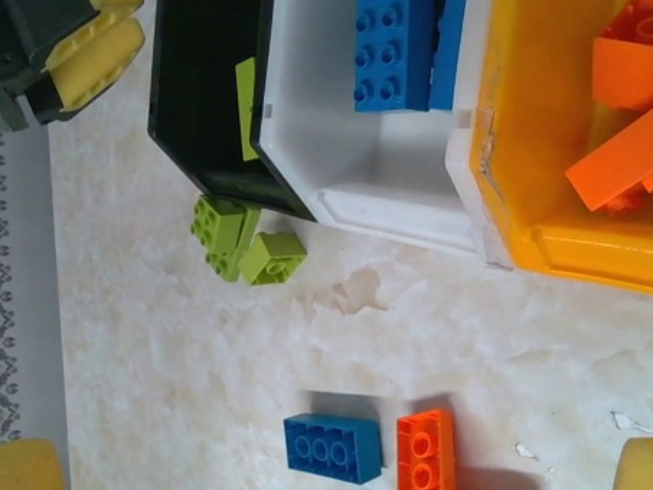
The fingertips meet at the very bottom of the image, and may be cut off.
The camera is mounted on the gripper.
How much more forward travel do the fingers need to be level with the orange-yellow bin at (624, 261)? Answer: The orange-yellow bin at (624, 261) is 110mm ahead.
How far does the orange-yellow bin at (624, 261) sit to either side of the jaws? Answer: Around 103mm right.
